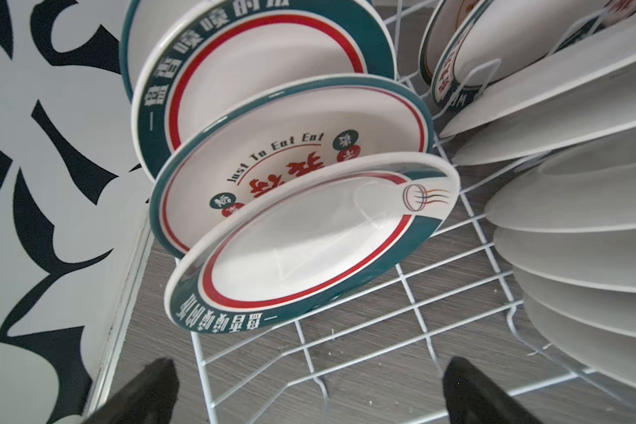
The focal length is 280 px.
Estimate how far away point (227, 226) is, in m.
0.126
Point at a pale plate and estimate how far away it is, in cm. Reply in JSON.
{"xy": [331, 230], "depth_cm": 21.5}
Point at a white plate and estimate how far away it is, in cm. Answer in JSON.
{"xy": [547, 252], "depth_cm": 16.9}
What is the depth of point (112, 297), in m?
0.395
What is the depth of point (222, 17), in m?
0.143
